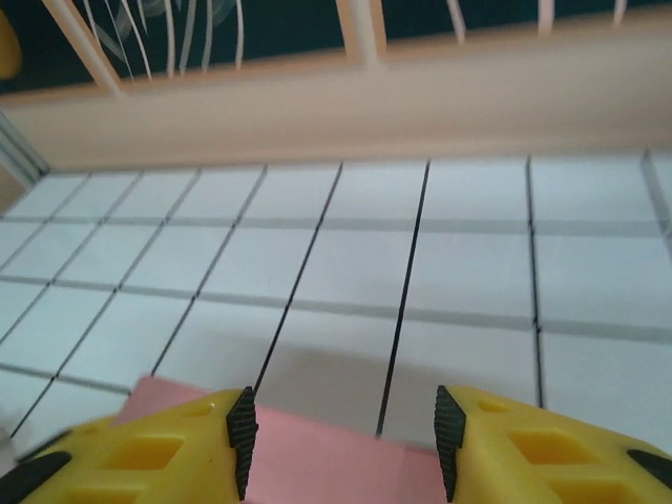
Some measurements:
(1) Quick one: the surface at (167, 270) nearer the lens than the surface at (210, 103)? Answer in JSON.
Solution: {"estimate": true}
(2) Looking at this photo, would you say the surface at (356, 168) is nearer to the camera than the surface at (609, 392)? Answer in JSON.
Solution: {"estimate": false}
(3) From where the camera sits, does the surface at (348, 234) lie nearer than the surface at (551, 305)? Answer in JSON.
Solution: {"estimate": false}
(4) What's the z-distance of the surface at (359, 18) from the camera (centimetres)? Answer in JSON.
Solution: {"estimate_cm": 40.0}
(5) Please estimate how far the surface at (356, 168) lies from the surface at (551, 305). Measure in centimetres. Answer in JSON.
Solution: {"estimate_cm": 25.8}
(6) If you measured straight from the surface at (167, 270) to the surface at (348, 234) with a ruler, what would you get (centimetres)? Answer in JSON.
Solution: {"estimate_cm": 19.4}
